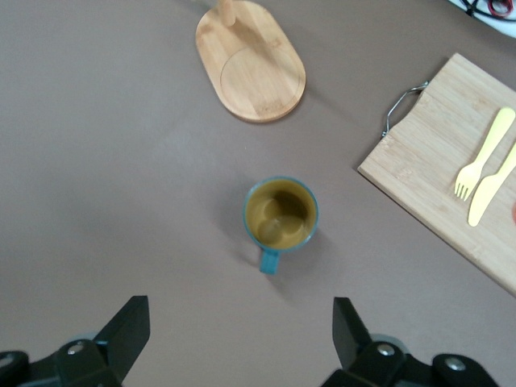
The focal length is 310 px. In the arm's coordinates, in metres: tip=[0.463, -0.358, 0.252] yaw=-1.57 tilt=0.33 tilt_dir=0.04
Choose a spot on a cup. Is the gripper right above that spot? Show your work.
Cup: at (280, 213)
Going straight down, the gripper lands at: (256, 289)
Error right in the picture ≈ 0.035 m
Error up in the picture ≈ 0.100 m
Picture right, in the arm's axes = (cos(yaw), sin(yaw)) = (cos(-1.57), sin(-1.57)) = (0.001, -1.000)
Picture up, in the arm's axes = (-sin(yaw), cos(yaw)) = (1.000, 0.001)
Move = error right × picture right + error up × picture up = 0.035 × (0.001, -1.000) + 0.100 × (1.000, 0.001) = (0.100, -0.035) m
New position = tip + move = (0.463, -0.358) + (0.100, -0.035) = (0.563, -0.393) m
Length of the move = √(0.100² + (-0.035)²) = 0.106 m
Lined up (within 0.02 m)? 0.106 ≥ 0.02, so no
